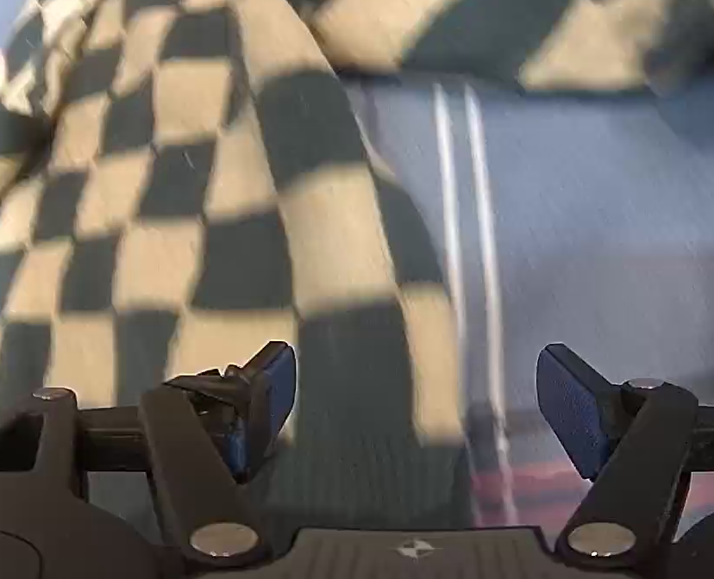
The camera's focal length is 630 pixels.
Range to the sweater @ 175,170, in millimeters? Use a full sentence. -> Seen from the camera, the sweater @ 175,170 lies at a depth of 317 millimeters.
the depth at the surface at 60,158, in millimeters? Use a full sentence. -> Measured from the camera, the surface at 60,158 is 372 millimeters away.
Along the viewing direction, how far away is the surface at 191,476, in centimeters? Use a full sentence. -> From the viewpoint of this photo, the surface at 191,476 is 7.2 centimeters away.
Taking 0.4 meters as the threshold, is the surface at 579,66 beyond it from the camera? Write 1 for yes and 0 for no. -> 0
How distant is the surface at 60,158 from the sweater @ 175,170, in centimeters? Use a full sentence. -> From the sweater @ 175,170 to the surface at 60,158 it is 11.2 centimeters.
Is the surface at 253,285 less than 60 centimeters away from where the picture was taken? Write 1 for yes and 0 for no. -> 1
